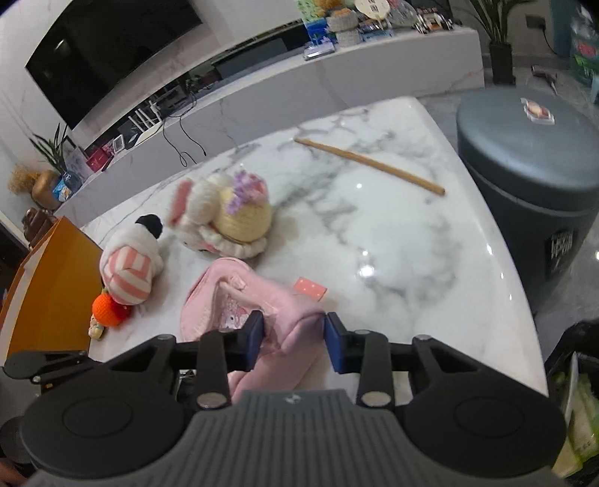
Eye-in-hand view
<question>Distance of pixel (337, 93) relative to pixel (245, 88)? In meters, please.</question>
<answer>0.417 metres.</answer>
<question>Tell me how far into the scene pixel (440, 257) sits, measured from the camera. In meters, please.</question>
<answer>0.188 metres.</answer>
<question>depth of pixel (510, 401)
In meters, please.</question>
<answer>0.045 metres.</answer>
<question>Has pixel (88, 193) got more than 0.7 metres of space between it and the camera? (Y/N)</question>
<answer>Y.</answer>
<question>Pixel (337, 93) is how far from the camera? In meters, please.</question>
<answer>1.108 metres.</answer>
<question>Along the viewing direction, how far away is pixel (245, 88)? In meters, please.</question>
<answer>1.108 metres.</answer>
